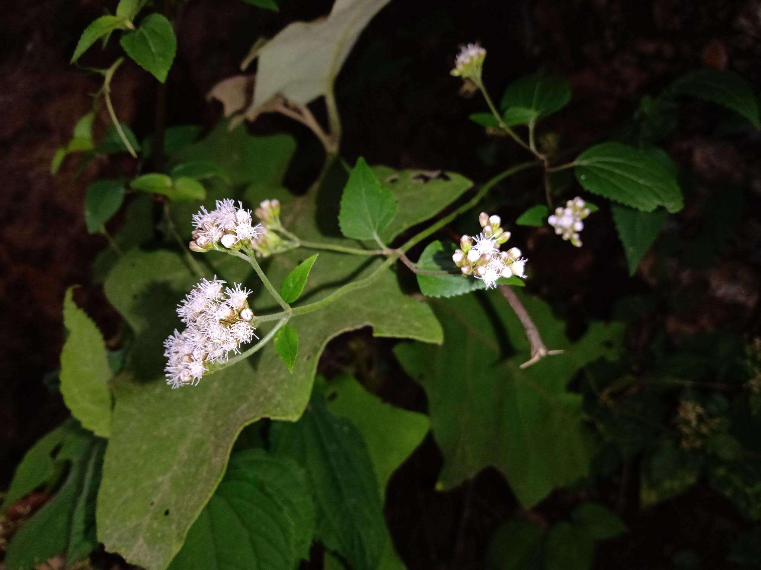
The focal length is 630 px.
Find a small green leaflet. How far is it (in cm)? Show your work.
Pixel: (84, 371)
Endpoints: (71, 287), (97, 435)
Apparent size = sqrt((97 - 71)^2 + (435 - 287)^2) = 150 px
Real size: about 4.8 cm
Distance from the camera = focal length * real size / apparent size = 630 * 4.8 / 150 = 20.2 cm
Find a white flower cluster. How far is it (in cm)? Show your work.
Pixel: (207, 330)
Endpoints: (169, 385), (239, 283)
Apparent size = sqrt((239 - 169)^2 + (385 - 283)^2) = 124 px
Real size: about 2.9 cm
Distance from the camera = focal length * real size / apparent size = 630 * 2.9 / 124 = 14.7 cm
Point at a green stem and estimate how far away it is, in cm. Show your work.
Pixel: (466, 203)
Endpoints: (401, 249), (535, 161)
Apparent size = sqrt((535 - 401)^2 + (249 - 161)^2) = 160 px
Real size: about 4.9 cm
Distance from the camera = focal length * real size / apparent size = 630 * 4.9 / 160 = 19.3 cm
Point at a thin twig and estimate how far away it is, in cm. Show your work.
Pixel: (528, 327)
Endpoints: (506, 285), (542, 358)
Apparent size = sqrt((542 - 506)^2 + (358 - 285)^2) = 81 px
Real size: about 2.2 cm
Distance from the camera = focal length * real size / apparent size = 630 * 2.2 / 81 = 17.1 cm
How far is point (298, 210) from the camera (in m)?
0.227
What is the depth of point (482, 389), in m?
0.249
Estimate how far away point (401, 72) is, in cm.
26.8
